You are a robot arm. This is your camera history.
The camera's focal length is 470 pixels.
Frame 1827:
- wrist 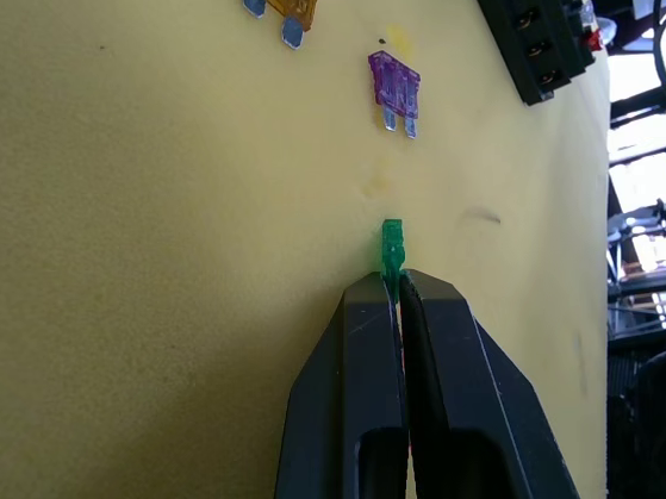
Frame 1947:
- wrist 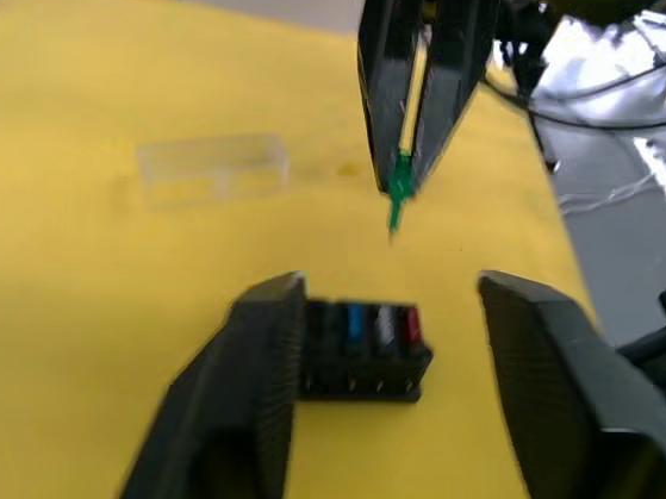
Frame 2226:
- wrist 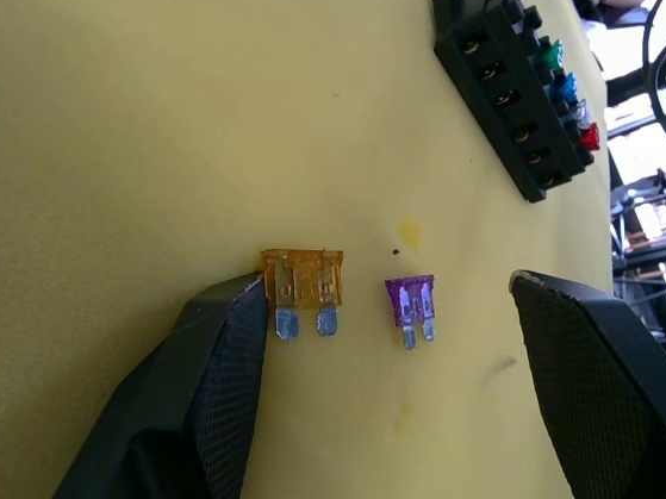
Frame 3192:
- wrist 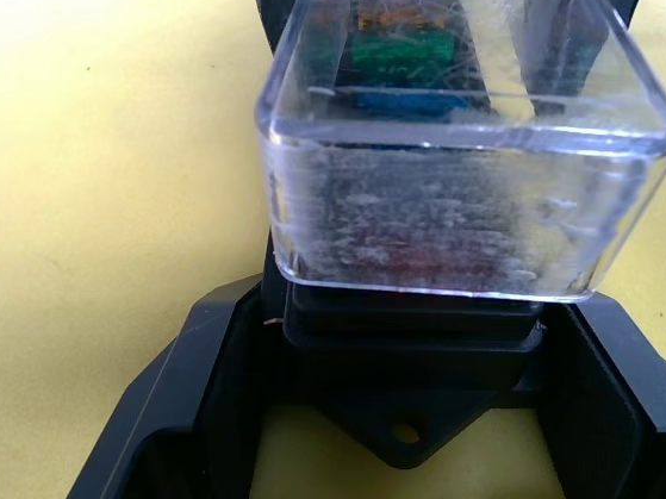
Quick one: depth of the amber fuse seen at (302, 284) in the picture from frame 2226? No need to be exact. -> About 10 centimeters
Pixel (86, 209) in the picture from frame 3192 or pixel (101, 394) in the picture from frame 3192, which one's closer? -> Pixel (101, 394) in the picture from frame 3192
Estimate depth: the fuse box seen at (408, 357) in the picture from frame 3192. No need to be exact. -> About 7 centimeters
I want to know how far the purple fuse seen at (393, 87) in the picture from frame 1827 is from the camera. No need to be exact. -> About 12 centimeters
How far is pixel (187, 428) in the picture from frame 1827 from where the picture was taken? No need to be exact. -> About 6 centimeters
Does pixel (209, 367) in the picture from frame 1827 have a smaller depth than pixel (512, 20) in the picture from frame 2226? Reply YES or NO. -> YES
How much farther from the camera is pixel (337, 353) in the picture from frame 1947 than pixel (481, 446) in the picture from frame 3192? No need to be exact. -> 13 centimeters
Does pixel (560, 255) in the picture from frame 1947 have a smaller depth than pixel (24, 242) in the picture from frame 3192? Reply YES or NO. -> NO
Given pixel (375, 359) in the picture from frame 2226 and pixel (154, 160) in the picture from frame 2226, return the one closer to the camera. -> Pixel (154, 160) in the picture from frame 2226
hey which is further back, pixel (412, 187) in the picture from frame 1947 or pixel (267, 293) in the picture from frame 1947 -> Pixel (412, 187) in the picture from frame 1947
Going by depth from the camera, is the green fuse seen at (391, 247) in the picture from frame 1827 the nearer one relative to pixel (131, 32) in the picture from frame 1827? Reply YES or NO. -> NO
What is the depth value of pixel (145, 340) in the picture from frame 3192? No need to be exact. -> About 10 centimeters
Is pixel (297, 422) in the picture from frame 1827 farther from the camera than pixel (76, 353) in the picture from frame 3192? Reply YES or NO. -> NO
